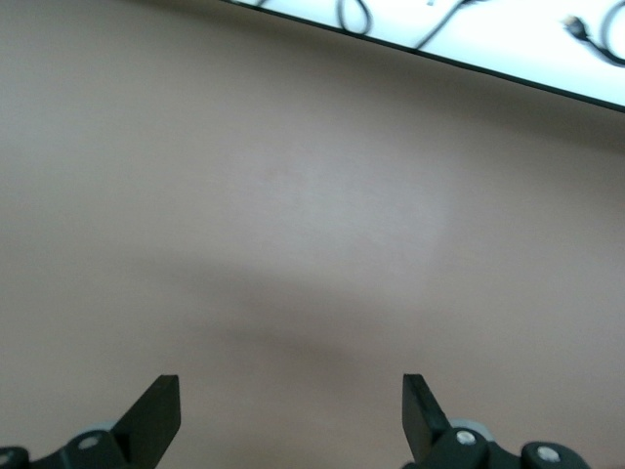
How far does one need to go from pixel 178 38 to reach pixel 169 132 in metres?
0.125

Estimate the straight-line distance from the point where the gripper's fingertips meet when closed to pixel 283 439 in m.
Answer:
0.394

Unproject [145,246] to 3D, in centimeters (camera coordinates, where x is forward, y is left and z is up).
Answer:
(50.1, 22.5, -1.1)

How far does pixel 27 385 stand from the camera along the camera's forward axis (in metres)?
0.504

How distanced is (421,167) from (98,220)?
434 mm

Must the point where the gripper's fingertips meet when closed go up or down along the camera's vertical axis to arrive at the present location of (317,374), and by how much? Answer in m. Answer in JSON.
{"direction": "down", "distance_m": 0.117}

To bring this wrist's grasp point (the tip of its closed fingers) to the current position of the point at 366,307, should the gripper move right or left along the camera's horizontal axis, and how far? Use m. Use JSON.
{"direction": "right", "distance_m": 0.078}

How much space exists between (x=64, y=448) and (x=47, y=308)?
0.496 meters

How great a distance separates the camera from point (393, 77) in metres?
0.494

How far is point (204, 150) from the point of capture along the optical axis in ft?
1.635

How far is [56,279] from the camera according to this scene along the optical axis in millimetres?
503

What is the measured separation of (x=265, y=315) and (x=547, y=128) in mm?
444

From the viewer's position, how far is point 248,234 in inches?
19.64

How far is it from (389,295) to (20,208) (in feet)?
1.655

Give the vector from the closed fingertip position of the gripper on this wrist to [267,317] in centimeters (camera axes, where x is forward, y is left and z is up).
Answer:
(33.5, 5.3, -4.1)

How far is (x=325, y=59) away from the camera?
1.624 ft

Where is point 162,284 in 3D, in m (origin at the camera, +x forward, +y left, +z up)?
(0.501, 0.203, -0.061)

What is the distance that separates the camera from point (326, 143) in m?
0.496

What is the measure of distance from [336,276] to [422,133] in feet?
0.715

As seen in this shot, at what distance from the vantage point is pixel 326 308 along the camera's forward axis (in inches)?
19.61

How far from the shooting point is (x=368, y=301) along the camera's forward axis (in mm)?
497

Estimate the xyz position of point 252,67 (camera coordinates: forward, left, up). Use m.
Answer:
(0.496, 0.083, 0.225)
